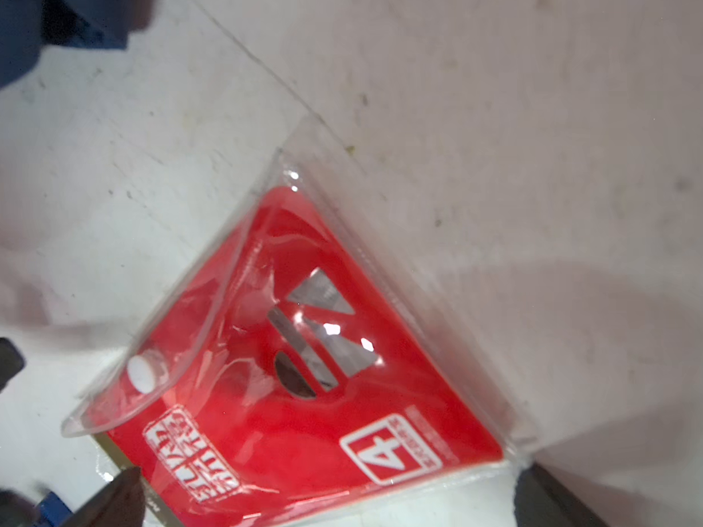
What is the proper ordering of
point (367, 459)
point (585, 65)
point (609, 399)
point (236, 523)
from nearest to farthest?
point (585, 65) → point (609, 399) → point (367, 459) → point (236, 523)

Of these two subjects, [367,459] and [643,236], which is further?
[367,459]

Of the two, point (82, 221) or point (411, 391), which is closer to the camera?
point (411, 391)

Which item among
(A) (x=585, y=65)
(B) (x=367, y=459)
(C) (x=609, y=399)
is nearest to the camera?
(A) (x=585, y=65)

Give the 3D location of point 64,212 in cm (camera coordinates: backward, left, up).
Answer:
(-12.7, 9.7, 1.6)

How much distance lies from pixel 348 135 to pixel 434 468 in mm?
83

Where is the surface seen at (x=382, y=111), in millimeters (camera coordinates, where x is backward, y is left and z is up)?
(-78, -6, 28)

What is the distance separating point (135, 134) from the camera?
4.04 inches

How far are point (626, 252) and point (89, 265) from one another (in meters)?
0.157

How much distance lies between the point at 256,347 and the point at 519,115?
84mm

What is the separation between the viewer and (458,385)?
97 millimetres

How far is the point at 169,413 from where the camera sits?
138 mm

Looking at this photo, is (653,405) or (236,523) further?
(236,523)

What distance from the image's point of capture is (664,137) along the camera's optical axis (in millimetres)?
64

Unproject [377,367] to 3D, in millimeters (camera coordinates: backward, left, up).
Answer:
(-98, -6, -25)

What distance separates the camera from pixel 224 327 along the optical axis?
11.1 cm

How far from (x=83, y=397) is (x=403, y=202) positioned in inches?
7.05

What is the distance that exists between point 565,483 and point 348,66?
0.103 meters

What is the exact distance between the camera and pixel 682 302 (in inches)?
2.85

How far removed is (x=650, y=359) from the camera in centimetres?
7.8

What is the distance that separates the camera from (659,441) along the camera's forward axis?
0.273 feet

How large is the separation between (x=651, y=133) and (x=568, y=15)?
0.022 meters

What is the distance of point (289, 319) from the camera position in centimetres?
10.2
